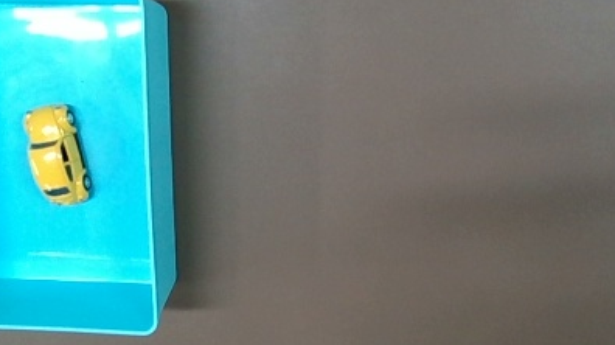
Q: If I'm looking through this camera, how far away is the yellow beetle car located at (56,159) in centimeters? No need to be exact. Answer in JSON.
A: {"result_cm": 61}
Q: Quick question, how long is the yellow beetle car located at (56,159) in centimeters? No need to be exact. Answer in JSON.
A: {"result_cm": 10}
